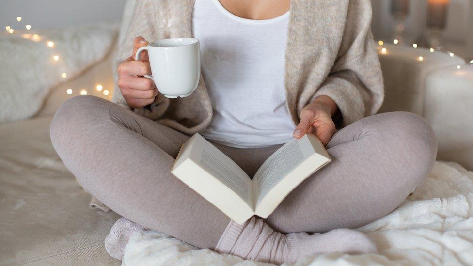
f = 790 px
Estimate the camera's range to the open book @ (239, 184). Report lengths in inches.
It's 48.2 inches away.

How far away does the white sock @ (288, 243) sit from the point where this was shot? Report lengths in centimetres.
Around 125.0 centimetres.

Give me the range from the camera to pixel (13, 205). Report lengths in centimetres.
140.7 centimetres from the camera.

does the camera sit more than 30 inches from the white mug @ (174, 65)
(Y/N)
Y

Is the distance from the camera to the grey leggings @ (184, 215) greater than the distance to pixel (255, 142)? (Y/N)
N

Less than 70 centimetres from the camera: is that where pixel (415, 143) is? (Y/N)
N

